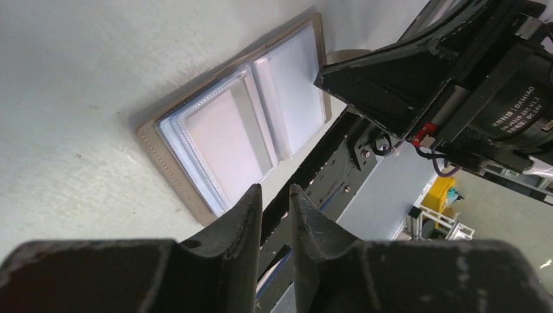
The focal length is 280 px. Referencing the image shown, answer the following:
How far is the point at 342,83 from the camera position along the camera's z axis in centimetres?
21.4

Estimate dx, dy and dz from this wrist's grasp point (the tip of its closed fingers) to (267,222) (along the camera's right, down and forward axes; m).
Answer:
(-0.009, 0.050, 0.143)

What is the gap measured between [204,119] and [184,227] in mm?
86

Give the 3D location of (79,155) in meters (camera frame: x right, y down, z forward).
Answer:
(-0.101, -0.001, 0.141)

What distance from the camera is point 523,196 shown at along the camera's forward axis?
11.868ft

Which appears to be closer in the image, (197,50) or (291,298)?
(197,50)

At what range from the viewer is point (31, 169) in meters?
0.129

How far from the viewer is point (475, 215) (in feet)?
13.544

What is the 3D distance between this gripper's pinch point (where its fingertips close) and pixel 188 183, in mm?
76

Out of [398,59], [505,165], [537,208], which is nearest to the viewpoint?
[398,59]

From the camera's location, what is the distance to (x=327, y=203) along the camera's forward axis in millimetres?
355

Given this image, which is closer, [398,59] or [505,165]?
[398,59]

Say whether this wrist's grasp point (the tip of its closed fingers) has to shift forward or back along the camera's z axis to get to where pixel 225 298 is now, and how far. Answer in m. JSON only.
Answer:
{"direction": "back", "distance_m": 0.092}

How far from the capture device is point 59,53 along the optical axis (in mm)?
119

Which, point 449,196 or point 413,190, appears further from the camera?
point 449,196

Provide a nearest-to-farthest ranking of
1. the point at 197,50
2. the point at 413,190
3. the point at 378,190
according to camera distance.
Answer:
the point at 197,50
the point at 378,190
the point at 413,190

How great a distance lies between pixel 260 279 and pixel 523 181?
4365 millimetres

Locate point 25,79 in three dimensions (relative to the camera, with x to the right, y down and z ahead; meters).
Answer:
(-0.105, -0.033, 0.115)

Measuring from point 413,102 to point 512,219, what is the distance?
4.849 meters

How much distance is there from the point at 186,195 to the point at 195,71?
0.086 m

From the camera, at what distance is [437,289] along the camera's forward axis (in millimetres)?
30

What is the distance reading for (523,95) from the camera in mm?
165

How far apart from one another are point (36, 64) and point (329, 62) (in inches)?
7.96

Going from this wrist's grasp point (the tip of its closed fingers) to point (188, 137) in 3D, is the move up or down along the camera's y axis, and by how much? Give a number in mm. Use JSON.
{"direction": "up", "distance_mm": 30}

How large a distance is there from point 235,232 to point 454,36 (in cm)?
17.1

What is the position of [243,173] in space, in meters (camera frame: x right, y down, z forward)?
(-0.027, 0.013, 0.221)

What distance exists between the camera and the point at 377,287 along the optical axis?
0.030 metres
